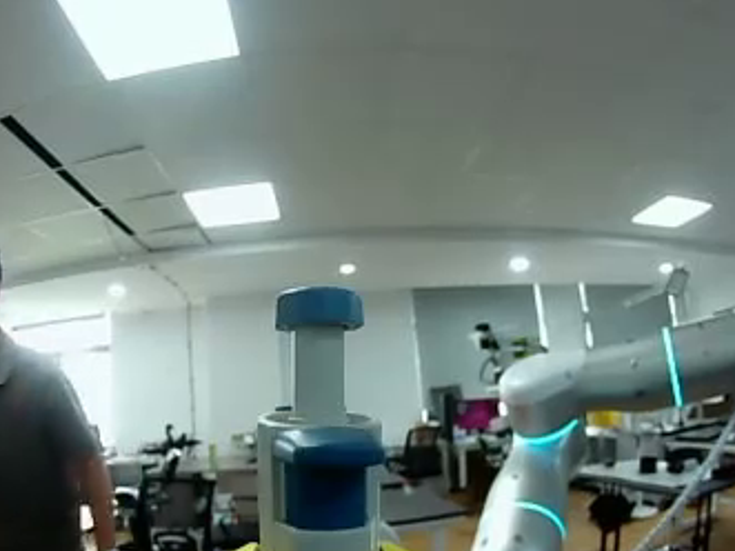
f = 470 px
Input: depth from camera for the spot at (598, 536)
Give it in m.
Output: 3.017m
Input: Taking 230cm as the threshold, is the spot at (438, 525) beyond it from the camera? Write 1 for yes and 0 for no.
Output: 0
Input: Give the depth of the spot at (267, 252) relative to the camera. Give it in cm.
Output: 395.0cm
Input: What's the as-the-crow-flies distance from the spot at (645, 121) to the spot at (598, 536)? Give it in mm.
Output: 3025mm
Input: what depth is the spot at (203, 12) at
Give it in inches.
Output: 57.2in
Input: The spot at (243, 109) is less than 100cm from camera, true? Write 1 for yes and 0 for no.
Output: 0
